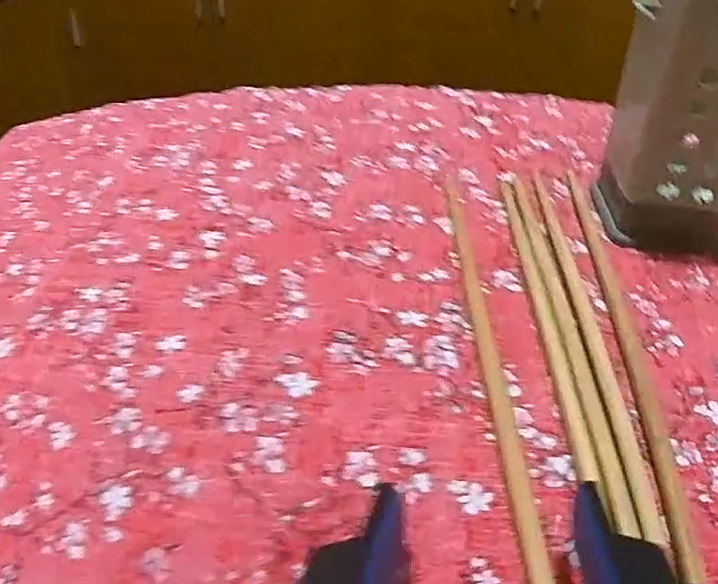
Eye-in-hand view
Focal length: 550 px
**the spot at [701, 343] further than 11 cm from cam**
Yes.

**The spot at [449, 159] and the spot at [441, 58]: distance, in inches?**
Around 43.8 in.

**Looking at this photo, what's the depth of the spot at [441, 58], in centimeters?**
Close to 126.8 cm.

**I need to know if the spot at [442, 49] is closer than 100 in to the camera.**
Yes.

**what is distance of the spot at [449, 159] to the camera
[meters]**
Its depth is about 0.289 m.

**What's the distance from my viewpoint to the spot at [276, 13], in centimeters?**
121.9 cm from the camera.

